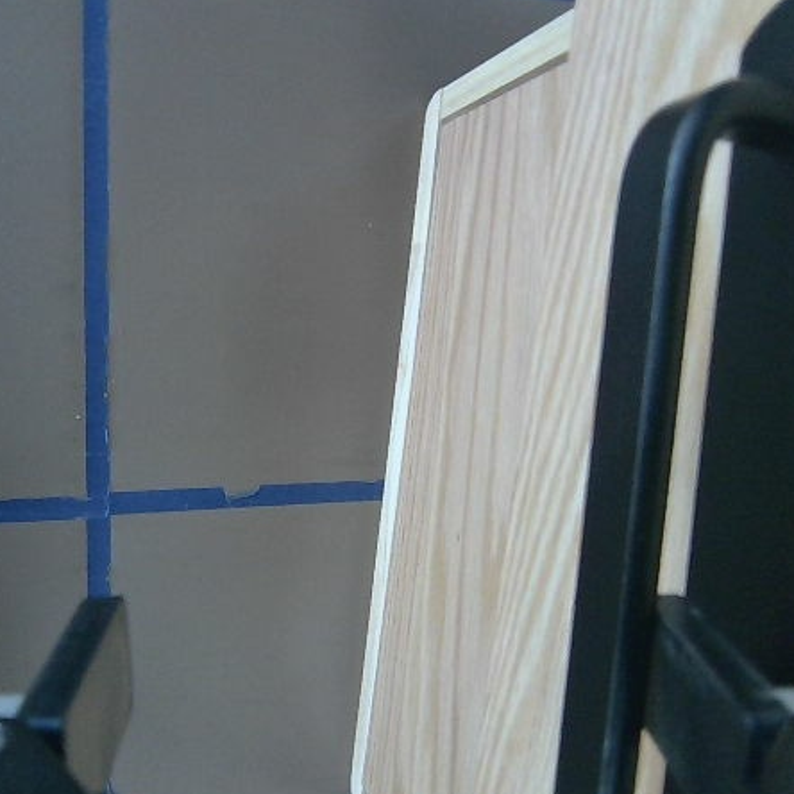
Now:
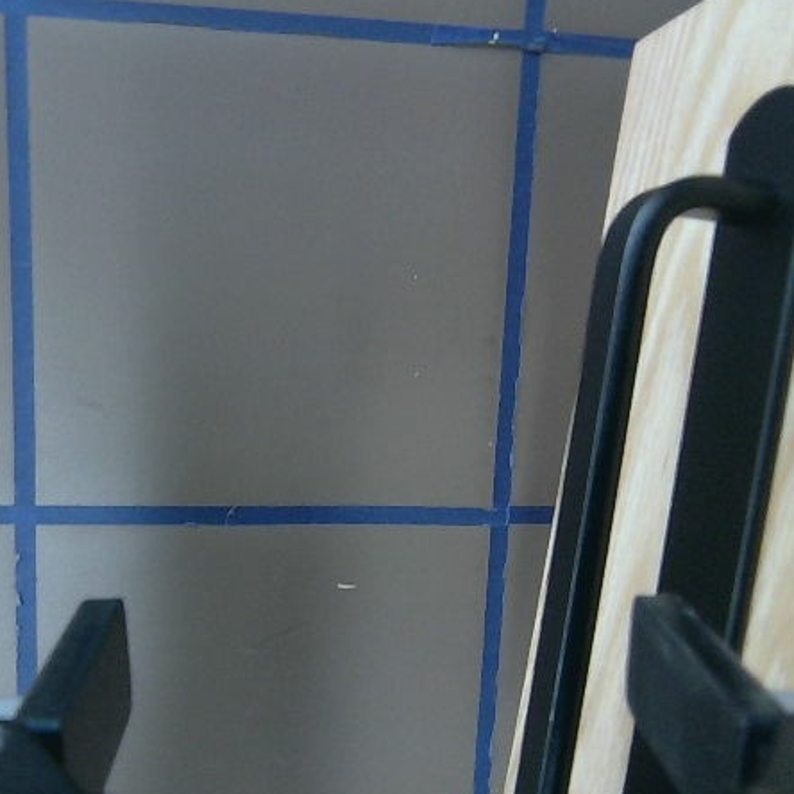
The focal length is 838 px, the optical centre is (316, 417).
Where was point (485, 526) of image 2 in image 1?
[78, 520]
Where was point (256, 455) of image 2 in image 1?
out of view
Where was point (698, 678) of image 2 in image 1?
on the gripper
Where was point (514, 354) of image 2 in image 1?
[100, 305]
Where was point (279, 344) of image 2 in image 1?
out of view
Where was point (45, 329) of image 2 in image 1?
out of view
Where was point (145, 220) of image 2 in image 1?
out of view
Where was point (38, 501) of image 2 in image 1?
out of view
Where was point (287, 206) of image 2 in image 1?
out of view
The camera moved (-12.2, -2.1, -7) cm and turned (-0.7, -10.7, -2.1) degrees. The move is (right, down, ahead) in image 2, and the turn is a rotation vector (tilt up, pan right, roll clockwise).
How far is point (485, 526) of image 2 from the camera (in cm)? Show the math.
Same point in image 1: (78, 520)
Lens distortion: small
Corrected for the turn = (78, 520) rotated by (0.7, 10.7, 2.1) degrees = (237, 501)
Shift in x = 237 - 485 = -248 px
Pixels from centre = 237 - 316 = -79 px
Depth = (focal length · move right - pixels from centre · move ahead) / shift = (838 · (-12.2) - (-79) · (-7)) / (-248) = (-10223.6 - 553) / (-248) = -10776.6 / (-248) = 43.5 cm
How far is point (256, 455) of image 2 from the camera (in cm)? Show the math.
Same point in image 1: out of view, so can't triangulate
Estimated depth ≈ 41.9 cm
